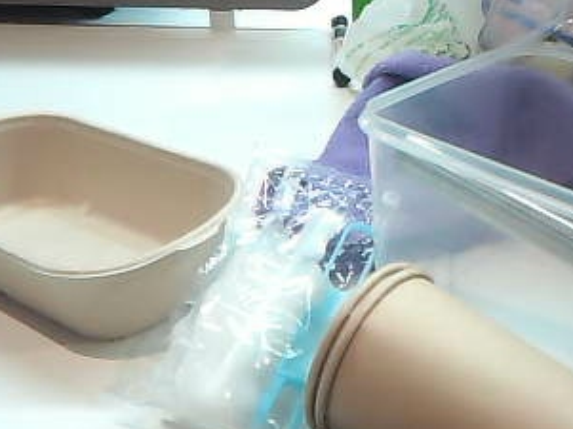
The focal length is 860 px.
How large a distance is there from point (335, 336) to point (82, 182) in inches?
10.13

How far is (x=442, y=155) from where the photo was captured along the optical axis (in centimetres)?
32.9

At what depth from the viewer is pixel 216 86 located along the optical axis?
678 millimetres

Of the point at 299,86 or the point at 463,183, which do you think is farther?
the point at 299,86

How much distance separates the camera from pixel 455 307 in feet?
0.988

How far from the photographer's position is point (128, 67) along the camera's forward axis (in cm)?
72.4

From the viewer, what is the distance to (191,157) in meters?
0.451

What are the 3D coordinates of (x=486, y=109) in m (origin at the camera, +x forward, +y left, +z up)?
(0.430, -0.101, 0.053)

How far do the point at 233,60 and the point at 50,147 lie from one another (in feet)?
0.845

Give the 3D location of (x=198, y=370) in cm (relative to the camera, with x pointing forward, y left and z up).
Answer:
(34.0, 3.3, -6.0)

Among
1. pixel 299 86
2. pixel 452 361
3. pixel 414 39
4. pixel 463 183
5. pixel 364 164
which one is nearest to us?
pixel 452 361

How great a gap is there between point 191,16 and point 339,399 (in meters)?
0.620

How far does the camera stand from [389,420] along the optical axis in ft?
0.934

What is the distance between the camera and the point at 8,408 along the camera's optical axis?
1.203 ft

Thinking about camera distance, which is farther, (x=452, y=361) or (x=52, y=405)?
(x=52, y=405)

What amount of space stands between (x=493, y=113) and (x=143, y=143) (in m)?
0.186

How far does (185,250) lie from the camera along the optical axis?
379 millimetres

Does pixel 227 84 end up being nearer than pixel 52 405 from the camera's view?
No

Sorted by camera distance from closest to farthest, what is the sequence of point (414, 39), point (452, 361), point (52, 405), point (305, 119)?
point (452, 361)
point (52, 405)
point (414, 39)
point (305, 119)

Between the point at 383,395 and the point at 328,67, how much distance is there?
46.1 centimetres

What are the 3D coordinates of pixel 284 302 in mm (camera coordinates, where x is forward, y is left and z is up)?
(363, 1, -37)

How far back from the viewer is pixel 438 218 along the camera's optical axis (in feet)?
1.136

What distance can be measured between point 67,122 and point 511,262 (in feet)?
0.925
